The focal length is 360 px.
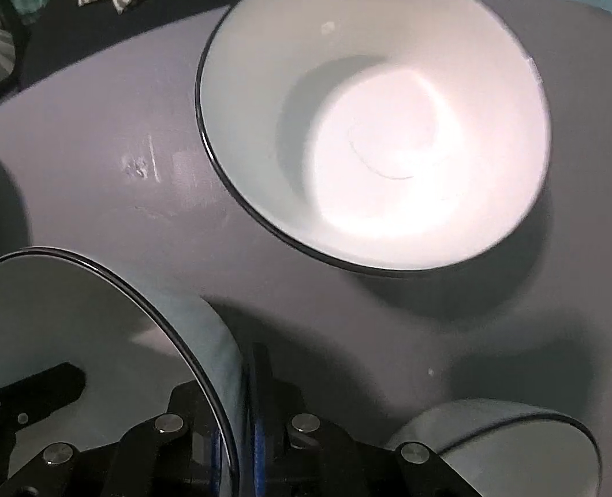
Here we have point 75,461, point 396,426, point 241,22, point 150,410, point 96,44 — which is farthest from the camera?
point 96,44

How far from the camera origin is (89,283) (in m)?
0.106

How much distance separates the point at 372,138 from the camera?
145mm

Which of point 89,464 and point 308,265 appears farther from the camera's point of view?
point 308,265

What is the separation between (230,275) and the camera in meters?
0.153

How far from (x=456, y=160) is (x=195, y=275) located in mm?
123

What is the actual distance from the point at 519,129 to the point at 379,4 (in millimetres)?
68

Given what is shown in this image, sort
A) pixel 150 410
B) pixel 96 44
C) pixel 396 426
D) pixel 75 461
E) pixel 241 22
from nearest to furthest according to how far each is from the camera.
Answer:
pixel 75 461 → pixel 241 22 → pixel 150 410 → pixel 396 426 → pixel 96 44

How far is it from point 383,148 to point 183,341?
0.112 metres

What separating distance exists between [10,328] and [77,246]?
80 mm

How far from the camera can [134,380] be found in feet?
0.401

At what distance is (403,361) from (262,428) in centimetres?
8.8

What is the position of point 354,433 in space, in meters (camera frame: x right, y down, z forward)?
(0.025, 0.082, 0.145)

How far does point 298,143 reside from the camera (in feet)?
0.467

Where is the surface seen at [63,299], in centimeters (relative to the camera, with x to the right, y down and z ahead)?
(-8.3, 1.8, 10.2)

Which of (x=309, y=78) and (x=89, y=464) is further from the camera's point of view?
(x=309, y=78)

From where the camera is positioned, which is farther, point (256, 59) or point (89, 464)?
point (256, 59)

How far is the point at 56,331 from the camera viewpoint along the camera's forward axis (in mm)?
104

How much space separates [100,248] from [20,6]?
1.452m

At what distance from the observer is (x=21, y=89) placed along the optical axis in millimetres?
420

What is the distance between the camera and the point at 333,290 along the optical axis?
0.490 feet

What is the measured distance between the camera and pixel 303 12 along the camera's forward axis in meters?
0.114

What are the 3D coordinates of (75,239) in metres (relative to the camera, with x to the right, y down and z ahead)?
(-0.122, -0.006, 0.161)
